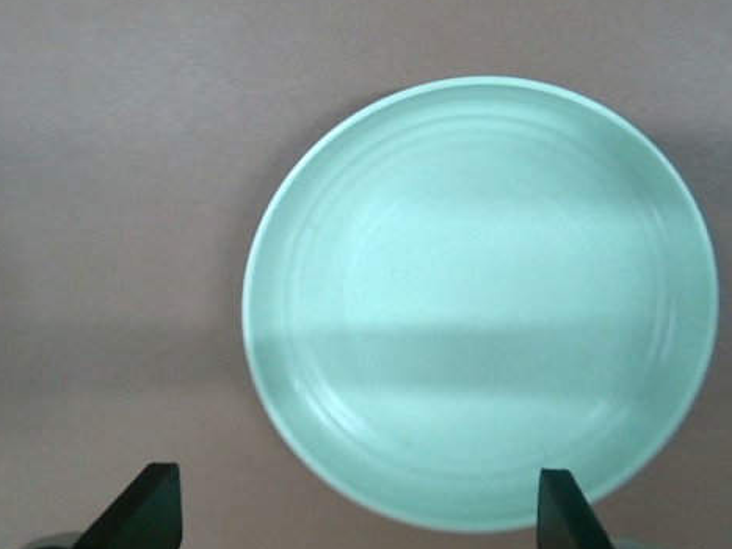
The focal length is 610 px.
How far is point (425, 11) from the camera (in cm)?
25.4
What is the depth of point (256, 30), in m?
0.256
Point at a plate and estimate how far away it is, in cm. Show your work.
Pixel: (481, 275)
Edge pixels: (243, 304), (715, 304)
Apparent size = 715 − 243 = 472 px
Actual size ≈ 19.7 cm
Distance from the camera = focal length × actual size / apparent size = 610 × 19.7 / 472 = 25.5 cm
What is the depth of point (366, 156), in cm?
25.7
